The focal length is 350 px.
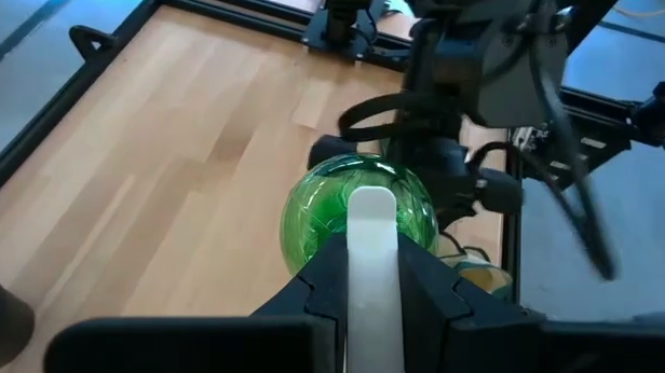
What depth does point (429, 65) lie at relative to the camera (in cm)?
27.2

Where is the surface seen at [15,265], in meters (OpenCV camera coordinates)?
(-0.402, 0.101, 0.439)

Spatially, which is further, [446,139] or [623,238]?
[623,238]

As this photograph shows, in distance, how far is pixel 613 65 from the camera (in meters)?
2.073

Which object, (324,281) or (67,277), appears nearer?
(324,281)

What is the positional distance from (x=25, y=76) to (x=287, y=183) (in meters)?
1.806

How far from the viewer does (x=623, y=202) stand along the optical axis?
1.613m

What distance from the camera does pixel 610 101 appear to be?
26.53 inches

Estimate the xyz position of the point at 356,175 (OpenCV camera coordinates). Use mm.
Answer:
(10, -5, 145)

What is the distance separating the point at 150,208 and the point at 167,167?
6.9 centimetres

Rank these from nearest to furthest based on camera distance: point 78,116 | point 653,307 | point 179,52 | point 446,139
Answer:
point 446,139, point 78,116, point 179,52, point 653,307

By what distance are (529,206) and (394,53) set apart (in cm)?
120.9

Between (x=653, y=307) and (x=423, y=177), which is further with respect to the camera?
(x=653, y=307)

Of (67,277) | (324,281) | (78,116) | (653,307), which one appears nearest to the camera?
(324,281)

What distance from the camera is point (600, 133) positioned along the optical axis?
65.6cm

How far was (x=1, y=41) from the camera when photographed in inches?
66.60

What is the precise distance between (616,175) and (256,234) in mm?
1919

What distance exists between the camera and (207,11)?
686 mm

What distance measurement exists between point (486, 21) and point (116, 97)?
583mm

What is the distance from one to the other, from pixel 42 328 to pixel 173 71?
0.430 m

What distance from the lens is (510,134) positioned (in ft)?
2.082

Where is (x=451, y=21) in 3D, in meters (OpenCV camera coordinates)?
(0.083, -0.115, 0.241)

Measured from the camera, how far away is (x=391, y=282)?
0.293 ft
